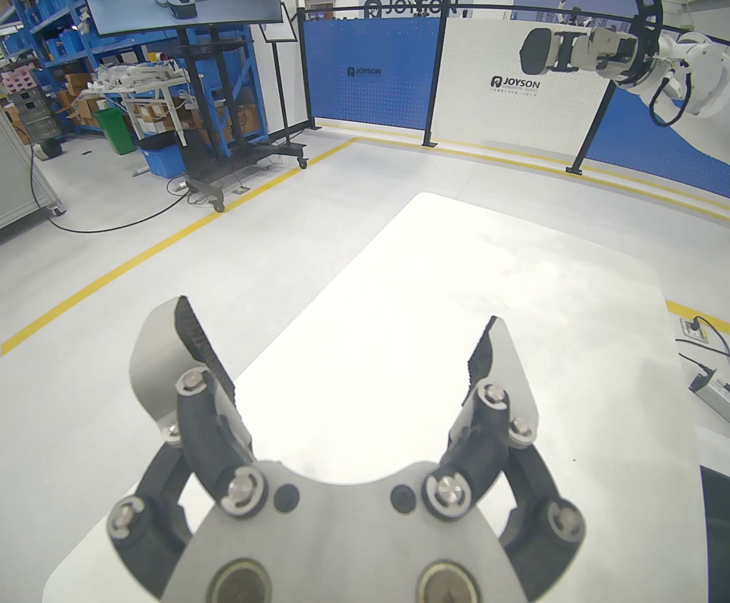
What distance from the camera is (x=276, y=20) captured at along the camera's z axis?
1.954 m

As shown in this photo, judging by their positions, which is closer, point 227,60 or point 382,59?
point 227,60

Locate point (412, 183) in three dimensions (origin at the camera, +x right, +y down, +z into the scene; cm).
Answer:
(53.6, -103.9, 229.4)

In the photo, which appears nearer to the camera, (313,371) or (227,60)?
(313,371)

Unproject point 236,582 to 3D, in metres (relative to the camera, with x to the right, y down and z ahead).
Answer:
(-0.020, 0.049, 0.045)

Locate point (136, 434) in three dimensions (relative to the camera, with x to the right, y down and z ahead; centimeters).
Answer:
(-73.9, 44.5, 91.0)

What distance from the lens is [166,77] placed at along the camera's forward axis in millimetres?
1854

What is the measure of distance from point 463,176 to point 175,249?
237.2 centimetres

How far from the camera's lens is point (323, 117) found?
3325mm

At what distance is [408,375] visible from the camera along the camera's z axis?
0.383 meters

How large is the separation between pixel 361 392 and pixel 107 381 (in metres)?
1.219

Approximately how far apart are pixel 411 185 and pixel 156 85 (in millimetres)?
2020

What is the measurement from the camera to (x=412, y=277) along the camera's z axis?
1.740 feet

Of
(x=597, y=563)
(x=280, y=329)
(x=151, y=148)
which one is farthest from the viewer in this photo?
(x=151, y=148)

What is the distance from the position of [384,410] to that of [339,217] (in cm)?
174.5

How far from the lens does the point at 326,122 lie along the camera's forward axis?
3.393m

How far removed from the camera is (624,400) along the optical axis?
1.192 feet

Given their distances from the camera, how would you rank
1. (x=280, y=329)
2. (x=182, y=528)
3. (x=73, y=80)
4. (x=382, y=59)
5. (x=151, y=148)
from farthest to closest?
(x=73, y=80) → (x=382, y=59) → (x=151, y=148) → (x=280, y=329) → (x=182, y=528)

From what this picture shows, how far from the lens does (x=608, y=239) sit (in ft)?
5.579

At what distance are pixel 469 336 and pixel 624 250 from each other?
1.991 m

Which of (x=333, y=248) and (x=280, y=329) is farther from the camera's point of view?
(x=333, y=248)

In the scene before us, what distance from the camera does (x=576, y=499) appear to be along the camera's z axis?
281mm

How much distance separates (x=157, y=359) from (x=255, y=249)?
1.702m
